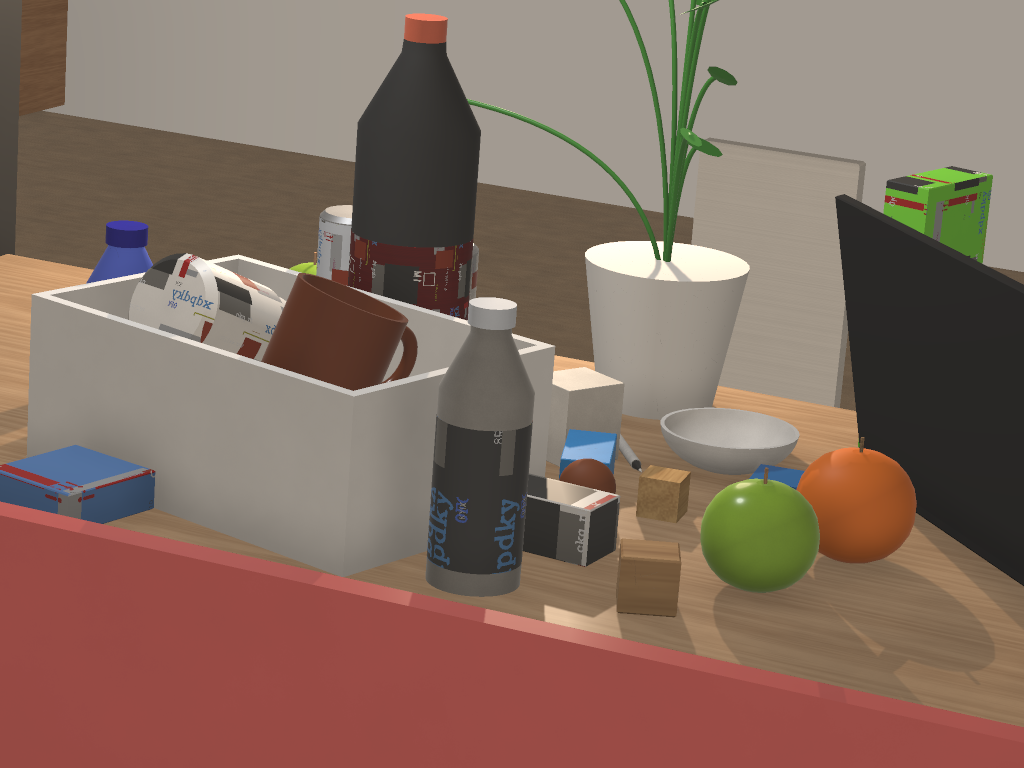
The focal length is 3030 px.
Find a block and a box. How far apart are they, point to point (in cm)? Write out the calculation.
Block: at (648, 577), depth ≈ 189.0 cm
Box: at (569, 521), depth ≈ 197.5 cm
Difference across the image ≈ 5.7 cm
Depth difference = 197.5 - 189.0 = 8.5 cm
Distance = sqrt(difference across the image^2 + depth difference^2) = sqrt(5.7^2 + 8.5^2) = 10.2 cm
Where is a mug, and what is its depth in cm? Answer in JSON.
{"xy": [339, 335], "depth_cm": 196.8}
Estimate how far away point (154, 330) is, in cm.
200.5
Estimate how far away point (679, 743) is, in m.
1.550
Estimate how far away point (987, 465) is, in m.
2.010
